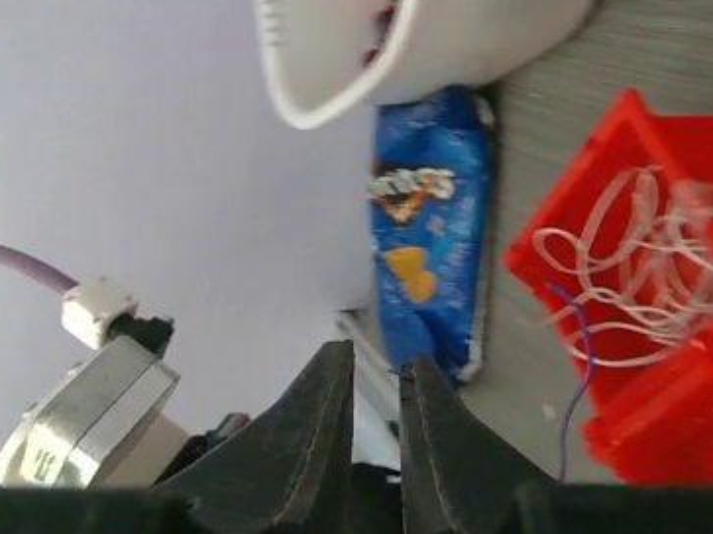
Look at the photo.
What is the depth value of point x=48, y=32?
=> 69.2 centimeters.
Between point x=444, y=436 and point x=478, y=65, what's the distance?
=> 43.8 centimeters.
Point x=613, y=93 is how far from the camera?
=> 46.6 centimeters.
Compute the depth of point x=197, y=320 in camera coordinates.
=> 85.9 centimeters.
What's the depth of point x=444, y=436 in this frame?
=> 9.6 centimeters.
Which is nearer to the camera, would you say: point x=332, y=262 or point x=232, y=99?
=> Point x=232, y=99.
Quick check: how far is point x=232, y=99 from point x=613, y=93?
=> 42.4 centimeters.
